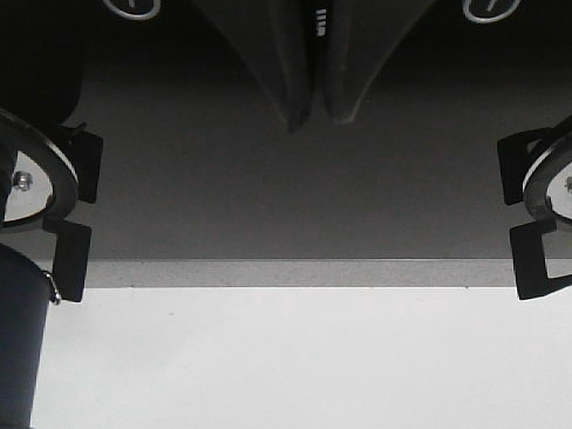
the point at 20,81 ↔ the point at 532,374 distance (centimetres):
47
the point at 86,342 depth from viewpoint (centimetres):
54
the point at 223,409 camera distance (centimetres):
52
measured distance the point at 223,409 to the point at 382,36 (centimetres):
48
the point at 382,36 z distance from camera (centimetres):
8
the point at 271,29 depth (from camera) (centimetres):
8
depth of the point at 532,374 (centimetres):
52
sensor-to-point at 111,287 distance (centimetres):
56
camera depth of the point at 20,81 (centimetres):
27
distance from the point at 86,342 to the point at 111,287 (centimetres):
6
